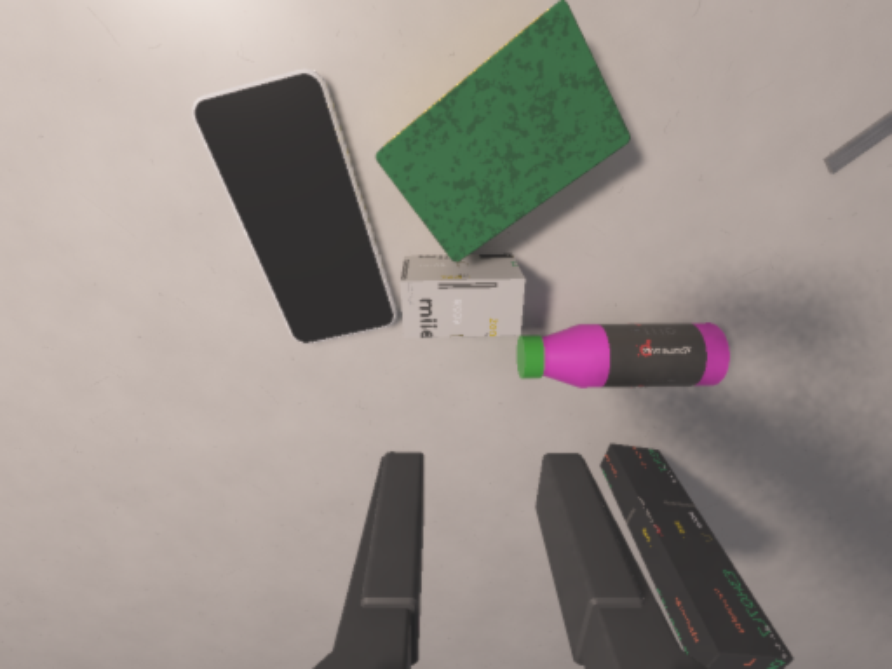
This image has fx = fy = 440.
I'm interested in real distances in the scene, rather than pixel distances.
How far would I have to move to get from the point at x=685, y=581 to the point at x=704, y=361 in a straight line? 135 mm
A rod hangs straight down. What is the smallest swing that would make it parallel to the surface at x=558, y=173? 90 deg
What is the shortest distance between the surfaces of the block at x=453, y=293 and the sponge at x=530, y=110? 8 mm
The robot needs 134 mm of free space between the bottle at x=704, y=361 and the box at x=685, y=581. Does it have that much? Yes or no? no
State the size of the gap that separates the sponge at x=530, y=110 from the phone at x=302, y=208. 20 mm
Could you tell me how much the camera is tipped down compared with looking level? 62 deg
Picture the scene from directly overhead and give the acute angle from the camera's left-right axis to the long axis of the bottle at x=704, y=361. 0 deg
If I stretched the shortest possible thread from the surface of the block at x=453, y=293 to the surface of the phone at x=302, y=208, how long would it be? 7 mm
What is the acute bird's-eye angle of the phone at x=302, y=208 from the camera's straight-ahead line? 10 deg
